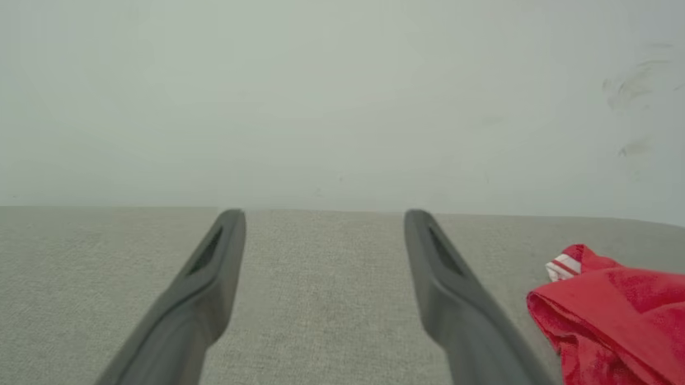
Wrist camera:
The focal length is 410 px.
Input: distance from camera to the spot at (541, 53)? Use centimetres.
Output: 57.0 centimetres
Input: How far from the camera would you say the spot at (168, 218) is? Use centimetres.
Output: 49.3 centimetres
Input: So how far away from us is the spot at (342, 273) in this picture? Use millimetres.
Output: 358 millimetres
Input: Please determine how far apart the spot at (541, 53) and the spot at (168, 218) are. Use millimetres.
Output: 550 millimetres
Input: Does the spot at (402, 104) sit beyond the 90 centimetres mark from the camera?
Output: no
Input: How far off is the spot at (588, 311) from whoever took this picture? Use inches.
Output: 10.4 inches
